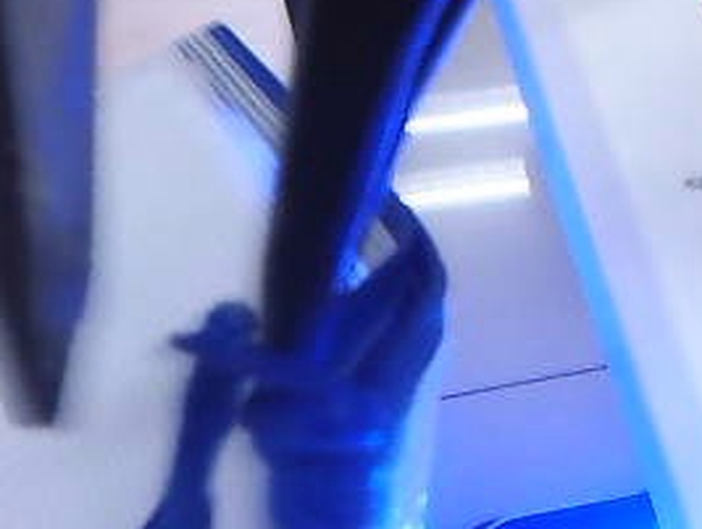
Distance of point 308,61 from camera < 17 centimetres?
Yes
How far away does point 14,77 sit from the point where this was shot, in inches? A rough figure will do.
4
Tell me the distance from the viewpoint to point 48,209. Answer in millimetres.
112
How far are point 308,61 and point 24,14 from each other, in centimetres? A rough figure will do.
3
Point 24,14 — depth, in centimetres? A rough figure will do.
11
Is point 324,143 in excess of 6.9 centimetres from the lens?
Yes
